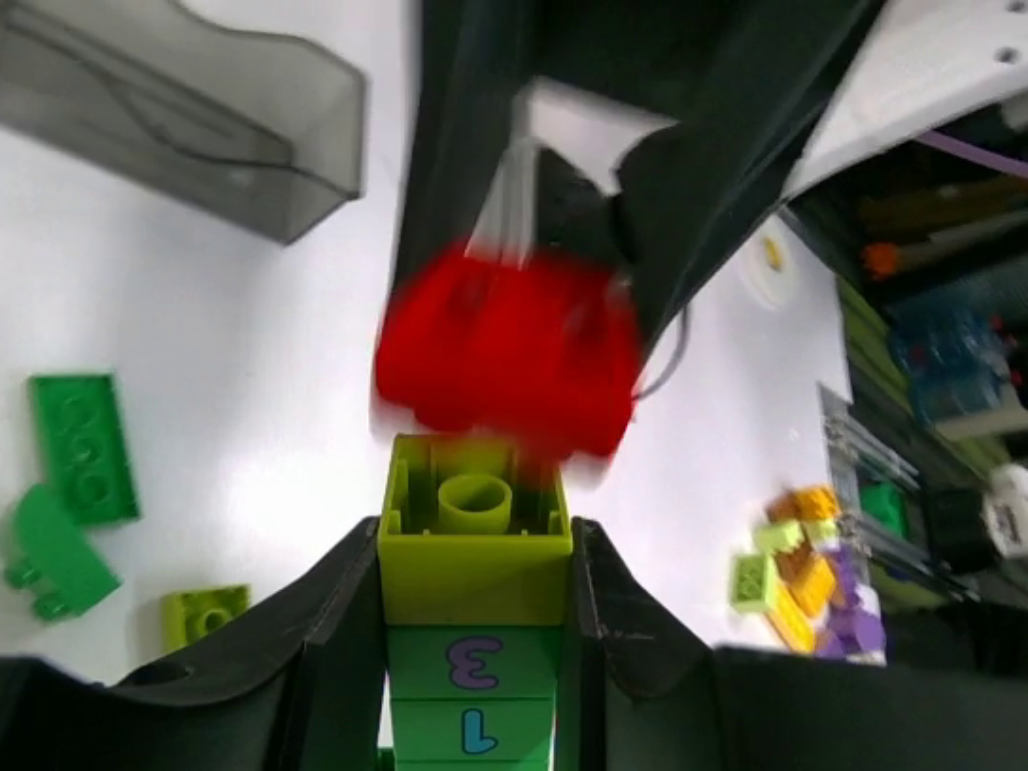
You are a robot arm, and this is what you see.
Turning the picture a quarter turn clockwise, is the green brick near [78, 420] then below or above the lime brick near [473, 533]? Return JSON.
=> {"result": "above"}
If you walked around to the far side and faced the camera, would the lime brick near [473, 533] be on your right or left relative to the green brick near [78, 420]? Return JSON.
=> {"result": "left"}
